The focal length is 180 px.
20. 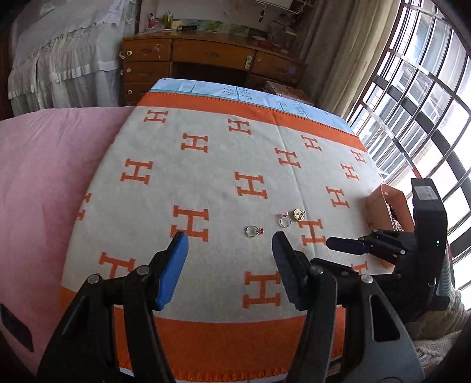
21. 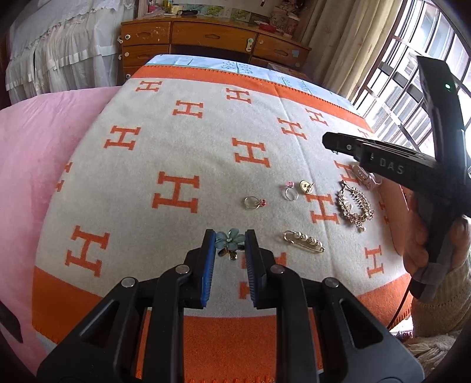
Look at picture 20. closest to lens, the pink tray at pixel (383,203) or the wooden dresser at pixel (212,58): The pink tray
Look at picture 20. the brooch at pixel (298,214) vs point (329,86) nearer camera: The brooch at pixel (298,214)
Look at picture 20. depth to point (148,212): 21cm
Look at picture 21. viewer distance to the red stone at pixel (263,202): 19cm
